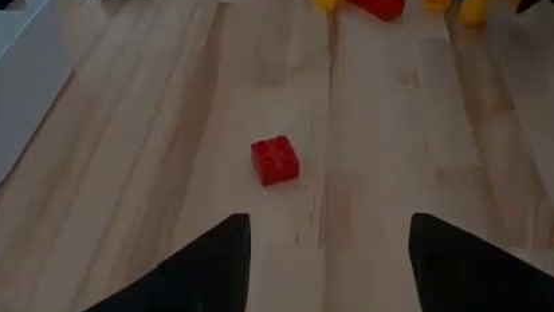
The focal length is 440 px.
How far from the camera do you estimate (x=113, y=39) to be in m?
0.490

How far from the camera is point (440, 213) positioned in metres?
0.339

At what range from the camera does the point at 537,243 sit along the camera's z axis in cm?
32.2

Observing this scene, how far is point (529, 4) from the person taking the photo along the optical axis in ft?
1.608

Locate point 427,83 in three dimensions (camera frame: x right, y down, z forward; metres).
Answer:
(0.156, -0.075, 0.445)

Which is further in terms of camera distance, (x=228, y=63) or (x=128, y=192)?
(x=228, y=63)

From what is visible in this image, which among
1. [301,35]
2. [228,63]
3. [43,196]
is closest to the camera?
[43,196]

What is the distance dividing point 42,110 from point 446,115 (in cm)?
37.6

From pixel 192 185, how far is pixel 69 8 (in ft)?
1.062

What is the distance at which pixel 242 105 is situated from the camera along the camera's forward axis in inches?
16.59

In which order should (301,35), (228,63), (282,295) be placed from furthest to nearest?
(301,35) > (228,63) > (282,295)

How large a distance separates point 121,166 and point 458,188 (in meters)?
0.283

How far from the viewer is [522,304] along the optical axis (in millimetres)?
61

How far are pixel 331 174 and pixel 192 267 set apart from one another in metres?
0.296

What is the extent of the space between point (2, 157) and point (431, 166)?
0.353 meters

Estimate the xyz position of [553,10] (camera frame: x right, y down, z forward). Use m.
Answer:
(0.359, -0.190, 0.545)

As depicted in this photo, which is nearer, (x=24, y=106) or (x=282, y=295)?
(x=282, y=295)

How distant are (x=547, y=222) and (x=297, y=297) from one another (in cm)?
21.0

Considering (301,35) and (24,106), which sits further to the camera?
(301,35)

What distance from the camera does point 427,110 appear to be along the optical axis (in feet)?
1.369

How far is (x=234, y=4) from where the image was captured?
542mm

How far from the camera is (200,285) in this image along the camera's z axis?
68mm

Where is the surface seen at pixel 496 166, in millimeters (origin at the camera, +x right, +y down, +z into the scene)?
(193, 9, 371)
